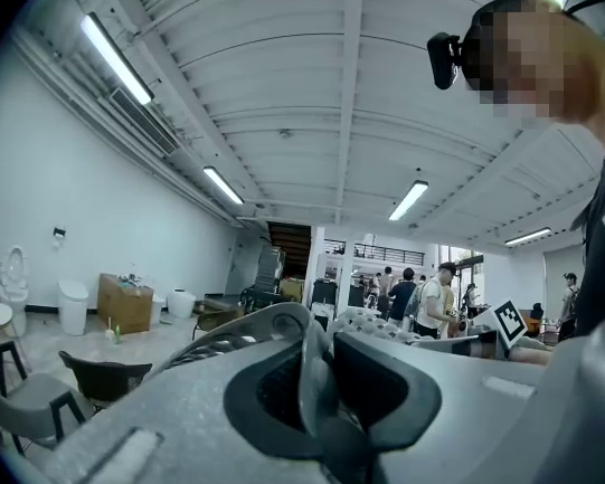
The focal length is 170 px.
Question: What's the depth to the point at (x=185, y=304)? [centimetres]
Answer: About 311.6 centimetres from the camera.

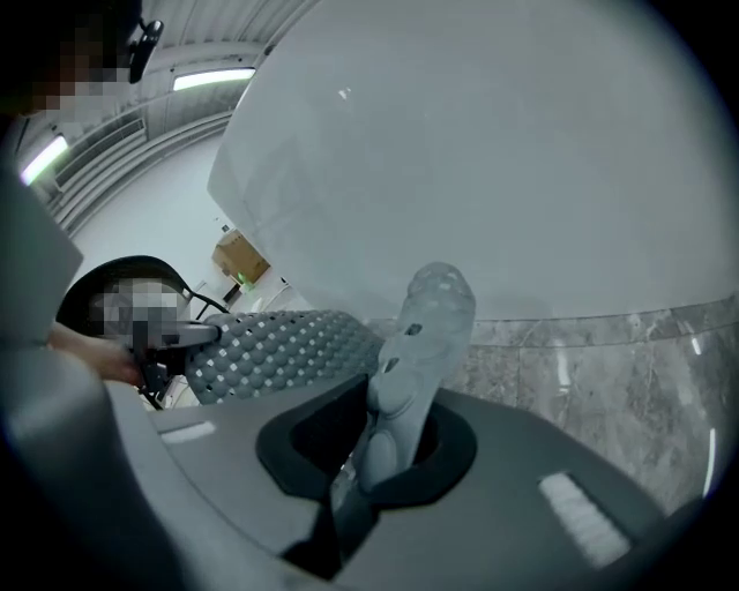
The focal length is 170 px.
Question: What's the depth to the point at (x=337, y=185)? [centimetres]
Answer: About 23.5 centimetres from the camera.

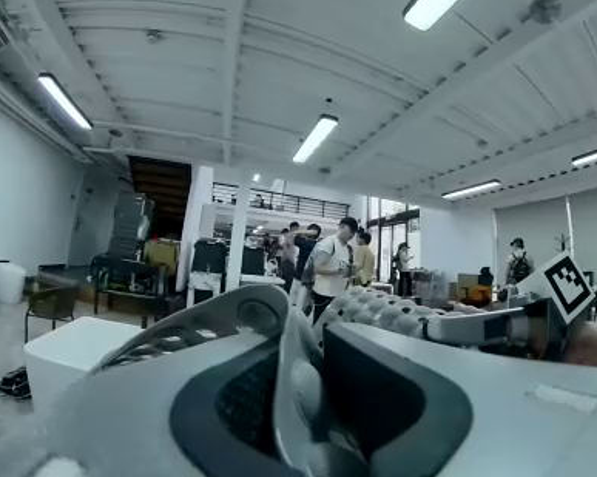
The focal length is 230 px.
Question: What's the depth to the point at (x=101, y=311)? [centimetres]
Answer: About 298.8 centimetres from the camera.

